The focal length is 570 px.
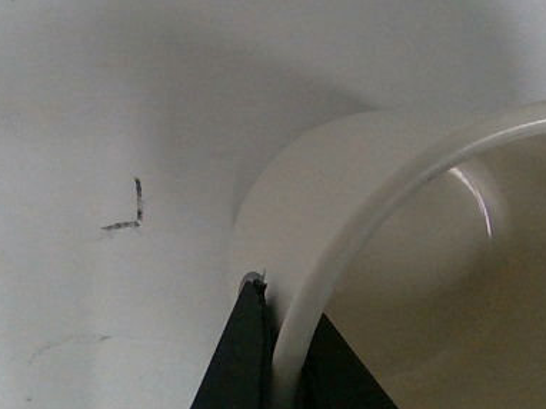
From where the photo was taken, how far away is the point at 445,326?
180mm

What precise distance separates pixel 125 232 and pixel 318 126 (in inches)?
2.67

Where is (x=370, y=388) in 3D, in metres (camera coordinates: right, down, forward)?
(0.012, 0.023, 0.075)

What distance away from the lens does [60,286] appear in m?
0.173

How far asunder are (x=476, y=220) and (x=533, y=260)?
0.73 inches

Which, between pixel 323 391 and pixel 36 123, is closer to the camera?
pixel 323 391

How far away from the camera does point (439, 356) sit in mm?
180

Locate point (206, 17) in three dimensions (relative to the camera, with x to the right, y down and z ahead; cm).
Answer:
(-2.0, -5.7, 17.0)

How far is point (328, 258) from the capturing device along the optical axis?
7.6 cm

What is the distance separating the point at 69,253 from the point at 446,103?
0.414 ft

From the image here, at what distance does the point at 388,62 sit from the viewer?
0.586 feet

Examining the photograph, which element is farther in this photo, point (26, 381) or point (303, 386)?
point (26, 381)

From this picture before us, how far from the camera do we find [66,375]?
0.578ft

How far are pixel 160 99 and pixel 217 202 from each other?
0.036 metres

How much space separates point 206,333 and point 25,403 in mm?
62

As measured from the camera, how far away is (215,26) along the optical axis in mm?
171

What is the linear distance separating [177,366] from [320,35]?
112 mm

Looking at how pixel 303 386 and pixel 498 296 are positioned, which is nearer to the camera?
pixel 303 386

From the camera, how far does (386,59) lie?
178 millimetres

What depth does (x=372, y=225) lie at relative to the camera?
0.246 feet

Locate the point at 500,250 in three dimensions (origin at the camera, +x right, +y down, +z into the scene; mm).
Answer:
(66, 13, 177)
